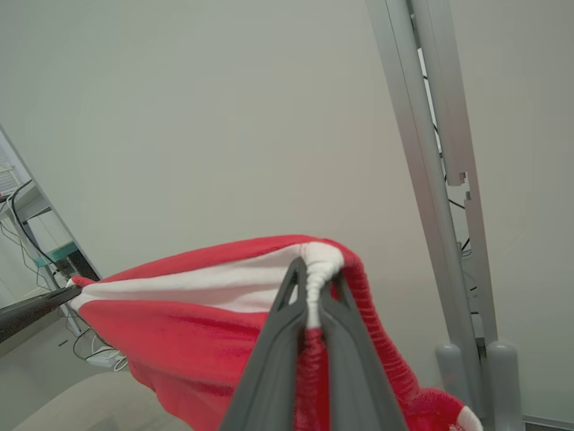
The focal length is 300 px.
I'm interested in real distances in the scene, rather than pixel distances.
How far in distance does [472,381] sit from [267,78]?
0.49 metres

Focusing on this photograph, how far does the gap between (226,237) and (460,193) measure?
355mm

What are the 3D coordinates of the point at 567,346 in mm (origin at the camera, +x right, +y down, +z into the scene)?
(321, 151, 303)

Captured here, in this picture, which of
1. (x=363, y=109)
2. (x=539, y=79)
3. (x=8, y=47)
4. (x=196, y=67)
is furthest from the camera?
(x=8, y=47)

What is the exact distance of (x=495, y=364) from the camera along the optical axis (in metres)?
0.36

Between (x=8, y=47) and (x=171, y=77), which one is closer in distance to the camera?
(x=171, y=77)

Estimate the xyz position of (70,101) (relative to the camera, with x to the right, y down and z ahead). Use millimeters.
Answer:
(-389, -205, 544)

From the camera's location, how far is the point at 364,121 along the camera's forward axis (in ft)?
1.05

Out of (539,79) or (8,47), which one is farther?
(8,47)

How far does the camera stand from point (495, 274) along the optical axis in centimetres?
31.5

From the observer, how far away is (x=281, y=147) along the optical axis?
1.253 feet

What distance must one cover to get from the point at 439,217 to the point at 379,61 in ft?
0.59

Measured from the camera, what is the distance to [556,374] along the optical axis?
32.2 centimetres

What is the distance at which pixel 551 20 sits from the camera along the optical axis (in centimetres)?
21.2

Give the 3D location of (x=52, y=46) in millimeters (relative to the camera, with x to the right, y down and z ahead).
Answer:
(-398, -287, 508)

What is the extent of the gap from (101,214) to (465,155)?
68.7cm

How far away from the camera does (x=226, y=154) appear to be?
429 millimetres

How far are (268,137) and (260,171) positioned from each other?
0.166ft

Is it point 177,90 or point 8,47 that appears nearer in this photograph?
point 177,90

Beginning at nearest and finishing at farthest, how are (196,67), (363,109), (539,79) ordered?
1. (539,79)
2. (363,109)
3. (196,67)

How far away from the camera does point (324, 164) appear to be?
1.188 ft

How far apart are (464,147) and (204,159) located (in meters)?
0.35

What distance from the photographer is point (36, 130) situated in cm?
63.5
